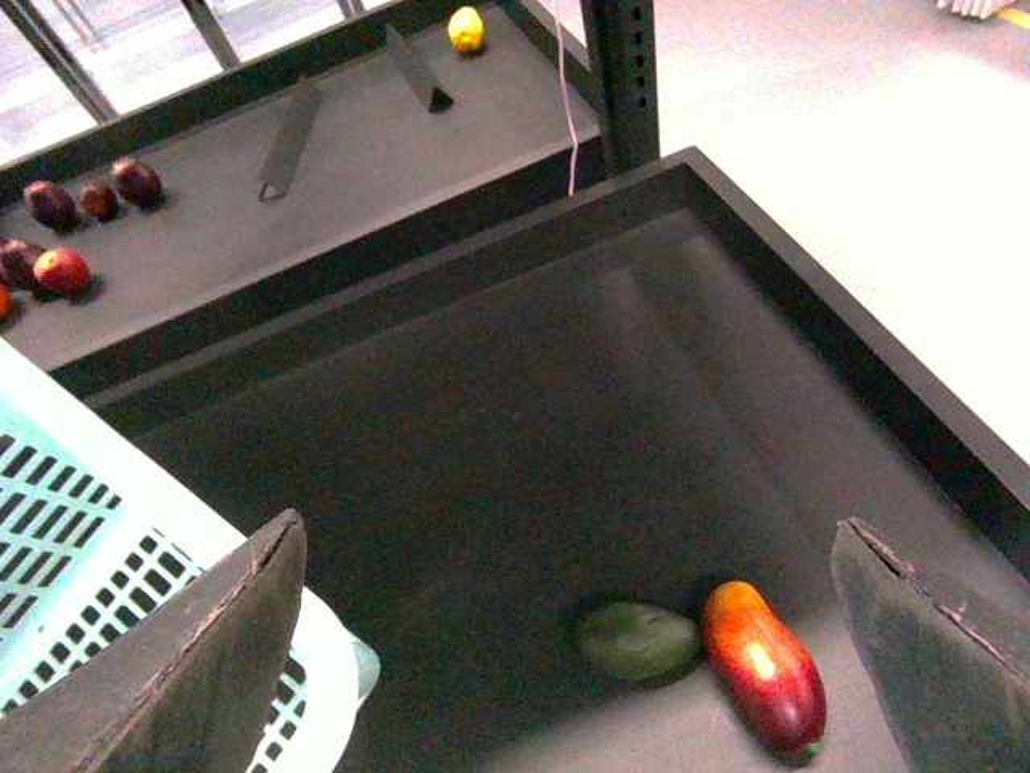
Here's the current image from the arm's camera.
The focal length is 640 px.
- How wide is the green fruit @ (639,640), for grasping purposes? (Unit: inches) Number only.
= 2.4
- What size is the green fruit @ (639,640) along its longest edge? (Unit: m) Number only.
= 0.101
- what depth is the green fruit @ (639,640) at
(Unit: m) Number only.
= 0.497
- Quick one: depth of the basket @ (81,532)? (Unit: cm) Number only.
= 41.2
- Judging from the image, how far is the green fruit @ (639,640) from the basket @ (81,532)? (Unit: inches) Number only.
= 15.8
